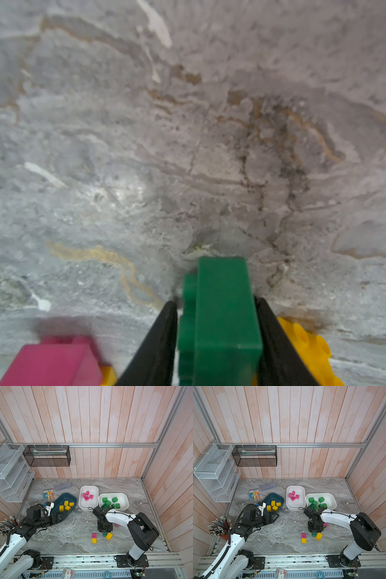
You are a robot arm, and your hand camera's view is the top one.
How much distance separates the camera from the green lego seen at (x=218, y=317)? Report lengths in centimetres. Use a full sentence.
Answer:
The range from the camera to the green lego seen at (x=218, y=317) is 6.9cm.
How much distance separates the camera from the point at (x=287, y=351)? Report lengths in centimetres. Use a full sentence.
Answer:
The range from the camera to the point at (x=287, y=351) is 6.2cm.
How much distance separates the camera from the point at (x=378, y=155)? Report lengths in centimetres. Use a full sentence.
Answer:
The range from the camera to the point at (x=378, y=155) is 6.2cm.
